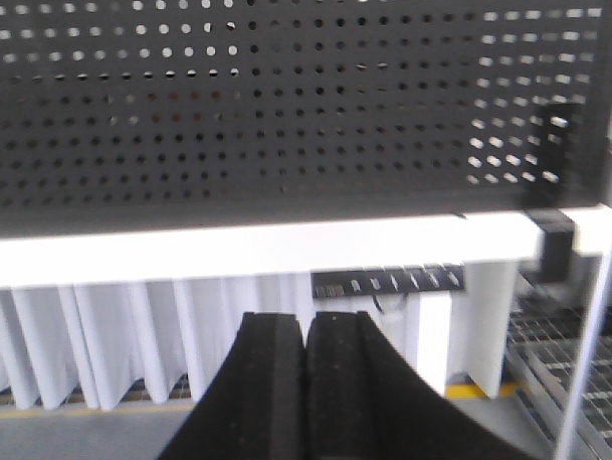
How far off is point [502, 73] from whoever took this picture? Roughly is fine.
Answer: Looks like 39 cm.
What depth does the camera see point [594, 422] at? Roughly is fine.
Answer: Approximately 104 cm.
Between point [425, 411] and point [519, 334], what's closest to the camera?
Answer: That would be point [425, 411].
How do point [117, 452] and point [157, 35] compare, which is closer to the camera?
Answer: Point [157, 35] is in front.
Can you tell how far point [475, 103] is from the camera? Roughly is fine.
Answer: Roughly 40 cm.
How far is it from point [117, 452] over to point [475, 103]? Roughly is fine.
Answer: About 122 cm apart.
